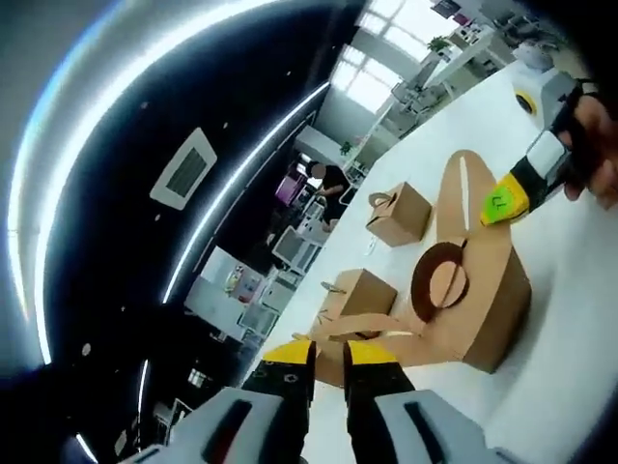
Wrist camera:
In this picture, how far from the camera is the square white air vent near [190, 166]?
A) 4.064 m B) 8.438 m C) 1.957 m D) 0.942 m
C
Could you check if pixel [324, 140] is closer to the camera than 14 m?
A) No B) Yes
B
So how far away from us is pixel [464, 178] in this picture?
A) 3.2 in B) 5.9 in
B
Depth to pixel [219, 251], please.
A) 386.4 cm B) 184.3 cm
A
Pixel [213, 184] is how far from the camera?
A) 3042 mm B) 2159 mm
A
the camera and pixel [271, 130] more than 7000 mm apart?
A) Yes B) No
B
